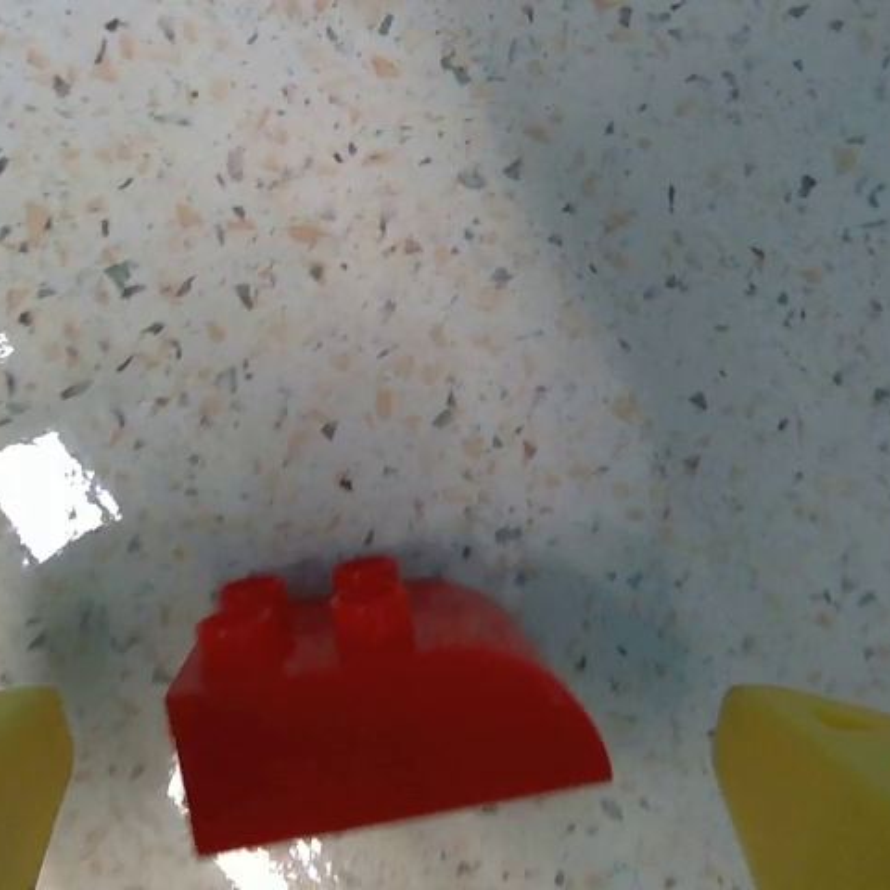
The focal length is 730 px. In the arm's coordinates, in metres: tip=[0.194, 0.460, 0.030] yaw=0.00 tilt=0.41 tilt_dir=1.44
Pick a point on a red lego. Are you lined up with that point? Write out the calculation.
Red lego: at (382, 699)
Spot straight below the gripper: (389, 722)
Gap right in the image ≈ -0.001 m
Gap up in the image ≈ 0.008 m
Image right, in the arm's axes = (cos(yaw), sin(yaw)) = (cos(0.00), sin(0.00)) = (1.000, 0.000)
Image up, in the arm's axes = (-sin(yaw), cos(yaw)) = (0.000, 1.000)
Move = gap right * image right + gap up * image up = -0.001 * (1.000, 0.000) + 0.008 * (0.000, 1.000) = (-0.001, 0.008) m
New position = tip + move = (0.194, 0.460) + (-0.001, 0.008) = (0.193, 0.468) m
Length of the move = sqrt((-0.001)^2 + 0.008^2) = 0.008 m
Lined up (within 0.02 m)? 0.008 < 0.02, so yes
